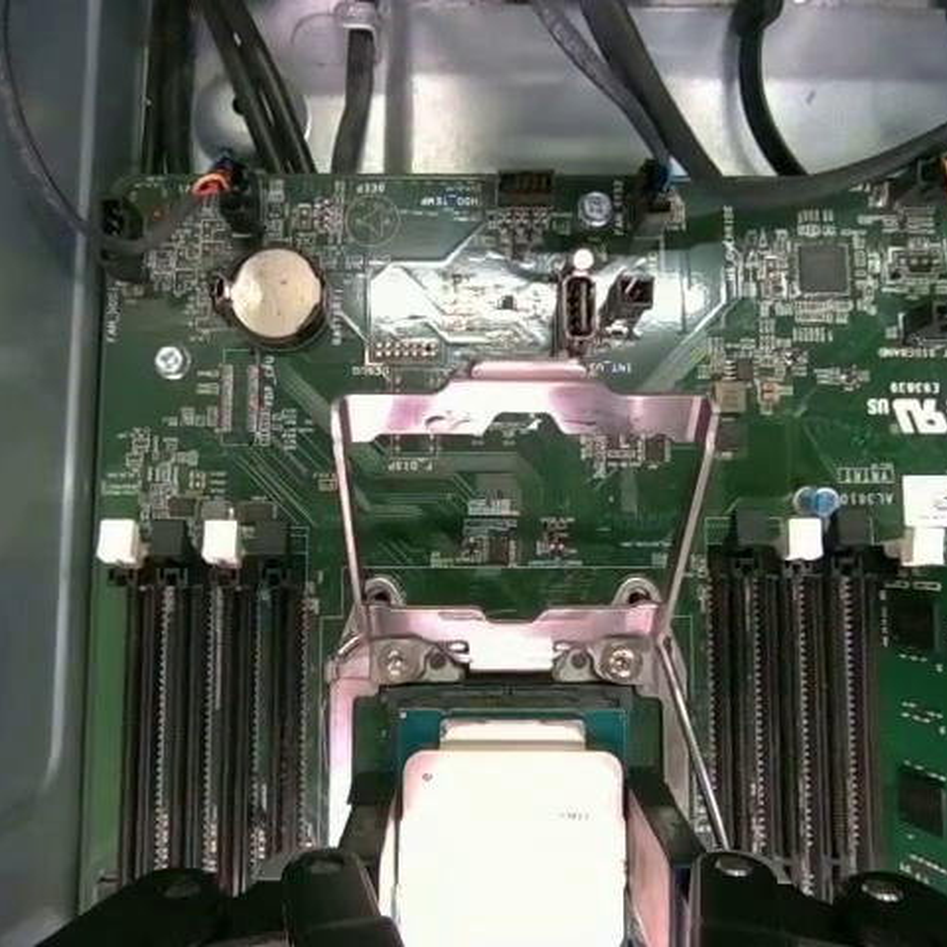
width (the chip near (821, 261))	0.5 inches
